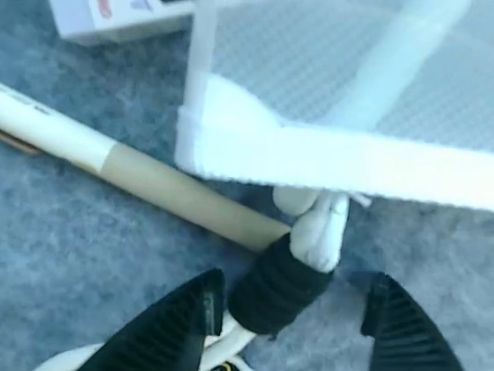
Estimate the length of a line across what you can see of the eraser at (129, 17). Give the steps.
Physical size ≈ 3.0 cm
Opposite edges: (53, 17), (189, 17)
Size in the image = 189 - 53 = 136 px
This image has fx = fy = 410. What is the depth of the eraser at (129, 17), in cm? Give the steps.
Depth = focal length × physical size / size in the image = 410 × 3.0 / 136 = 9.0 cm
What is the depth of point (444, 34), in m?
0.101
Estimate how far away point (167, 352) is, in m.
0.092
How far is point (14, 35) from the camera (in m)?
0.104
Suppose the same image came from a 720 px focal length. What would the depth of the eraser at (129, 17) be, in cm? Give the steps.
Depth = focal length × physical size / size in the image = 720 × 3.0 / 136 = 15.9 cm
